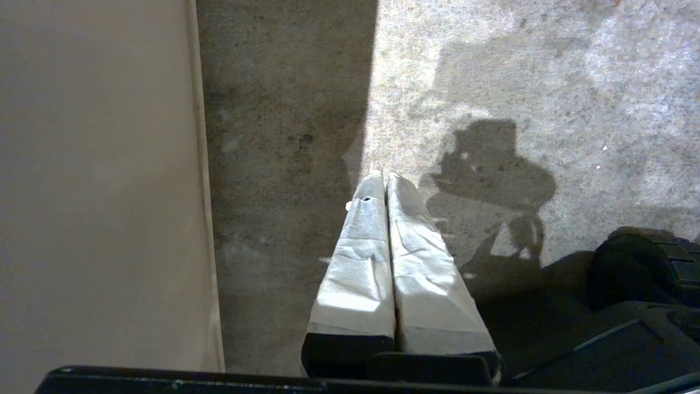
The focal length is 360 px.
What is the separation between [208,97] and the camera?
0.41m

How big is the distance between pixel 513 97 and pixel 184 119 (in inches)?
13.39

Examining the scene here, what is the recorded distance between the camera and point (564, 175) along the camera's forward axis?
16.83 inches

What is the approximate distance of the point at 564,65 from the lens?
14.98 inches

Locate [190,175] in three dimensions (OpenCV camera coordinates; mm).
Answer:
(-118, -20, 260)

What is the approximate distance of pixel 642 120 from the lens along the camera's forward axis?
0.40m

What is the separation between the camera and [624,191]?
0.43 metres

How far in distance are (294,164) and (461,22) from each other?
246mm

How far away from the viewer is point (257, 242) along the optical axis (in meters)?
0.49

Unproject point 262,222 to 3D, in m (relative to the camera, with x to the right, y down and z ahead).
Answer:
(-0.119, 0.027, 0.479)

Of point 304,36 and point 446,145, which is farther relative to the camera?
point 446,145

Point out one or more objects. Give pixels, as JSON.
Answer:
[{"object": "pale wall", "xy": [98, 191]}]

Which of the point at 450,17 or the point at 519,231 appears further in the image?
the point at 519,231

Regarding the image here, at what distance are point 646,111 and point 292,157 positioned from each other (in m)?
0.41

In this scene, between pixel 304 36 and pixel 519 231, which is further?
pixel 519 231

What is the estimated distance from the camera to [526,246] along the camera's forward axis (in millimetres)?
468

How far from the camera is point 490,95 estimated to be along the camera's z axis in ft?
1.30

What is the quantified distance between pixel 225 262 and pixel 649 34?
0.57 m
